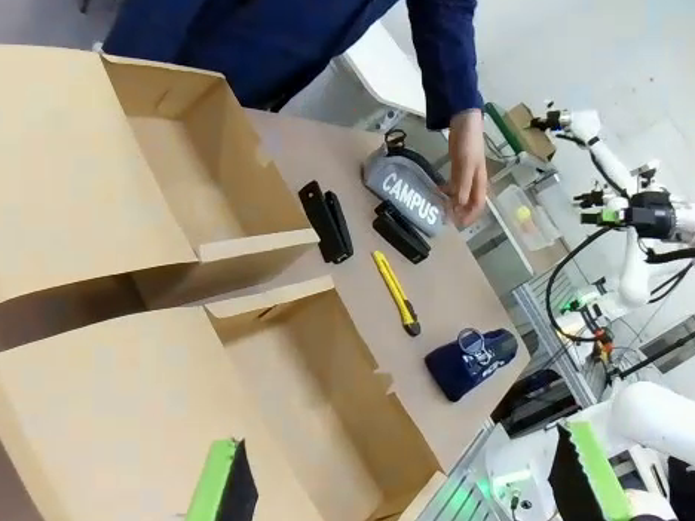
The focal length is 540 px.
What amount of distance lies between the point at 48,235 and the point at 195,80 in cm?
33.4

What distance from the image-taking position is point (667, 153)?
9.763 feet

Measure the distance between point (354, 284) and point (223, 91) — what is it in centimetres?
31.4

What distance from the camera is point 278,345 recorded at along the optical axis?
56.2 centimetres

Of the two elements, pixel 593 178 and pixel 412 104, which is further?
pixel 593 178

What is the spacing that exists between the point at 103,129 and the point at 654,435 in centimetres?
91.1

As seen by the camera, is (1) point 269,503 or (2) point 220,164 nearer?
(1) point 269,503

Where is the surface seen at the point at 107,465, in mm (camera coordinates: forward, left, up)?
(247, 126, -103)

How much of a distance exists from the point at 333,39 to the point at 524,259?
143.1 cm

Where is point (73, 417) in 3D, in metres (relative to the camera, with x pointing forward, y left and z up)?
(0.249, 0.145, -0.079)

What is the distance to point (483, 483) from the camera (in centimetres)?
94.6

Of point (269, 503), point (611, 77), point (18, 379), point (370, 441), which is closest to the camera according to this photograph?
point (18, 379)

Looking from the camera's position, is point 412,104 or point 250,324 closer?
point 250,324

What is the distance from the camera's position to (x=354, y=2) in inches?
28.39

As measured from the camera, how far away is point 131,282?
470 mm

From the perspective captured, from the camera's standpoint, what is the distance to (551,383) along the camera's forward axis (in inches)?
82.29

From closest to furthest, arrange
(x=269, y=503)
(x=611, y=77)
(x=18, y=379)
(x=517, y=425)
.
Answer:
(x=18, y=379) → (x=269, y=503) → (x=517, y=425) → (x=611, y=77)

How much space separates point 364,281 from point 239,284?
25.1cm

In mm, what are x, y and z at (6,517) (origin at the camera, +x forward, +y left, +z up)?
(276, 229, -162)

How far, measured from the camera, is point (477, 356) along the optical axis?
76.3 cm

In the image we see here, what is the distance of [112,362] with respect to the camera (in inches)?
11.47

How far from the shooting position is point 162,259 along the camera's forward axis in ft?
1.287

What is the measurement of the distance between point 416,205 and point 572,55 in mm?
2867
